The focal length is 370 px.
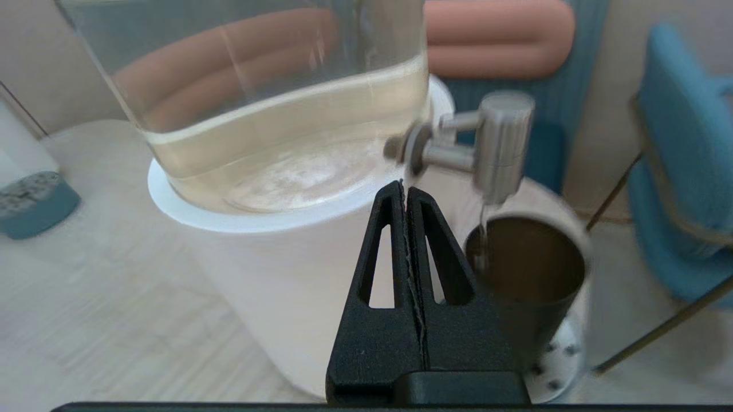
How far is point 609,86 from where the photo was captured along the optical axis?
3.301ft

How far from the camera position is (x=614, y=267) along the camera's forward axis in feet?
3.865

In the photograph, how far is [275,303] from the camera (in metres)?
0.240

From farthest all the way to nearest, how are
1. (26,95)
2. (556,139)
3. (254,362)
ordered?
(556,139) > (26,95) > (254,362)

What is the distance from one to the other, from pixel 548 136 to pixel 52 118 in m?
1.313

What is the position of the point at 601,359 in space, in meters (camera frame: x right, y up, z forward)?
(0.629, -0.398, 0.991)

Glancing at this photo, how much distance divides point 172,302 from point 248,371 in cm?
16.7

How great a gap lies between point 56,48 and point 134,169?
1.330ft

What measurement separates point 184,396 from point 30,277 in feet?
1.252

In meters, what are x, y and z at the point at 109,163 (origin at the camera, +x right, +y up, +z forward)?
(-0.548, 0.102, 0.788)

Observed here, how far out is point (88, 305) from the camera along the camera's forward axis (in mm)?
512

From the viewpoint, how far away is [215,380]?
39.9cm

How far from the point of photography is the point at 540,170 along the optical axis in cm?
100.3

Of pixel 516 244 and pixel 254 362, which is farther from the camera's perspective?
pixel 254 362

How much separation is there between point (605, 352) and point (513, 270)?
94.7 centimetres

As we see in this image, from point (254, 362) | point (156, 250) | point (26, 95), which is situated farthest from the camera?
point (26, 95)

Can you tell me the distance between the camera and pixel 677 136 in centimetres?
62.3

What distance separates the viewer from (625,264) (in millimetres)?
1178

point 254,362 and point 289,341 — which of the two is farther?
point 254,362

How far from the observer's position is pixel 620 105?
103.0cm

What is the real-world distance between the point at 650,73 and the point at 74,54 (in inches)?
50.58

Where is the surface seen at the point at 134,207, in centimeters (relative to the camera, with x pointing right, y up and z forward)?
(-41.5, 0.7, 66.3)

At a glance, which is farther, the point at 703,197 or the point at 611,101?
the point at 611,101
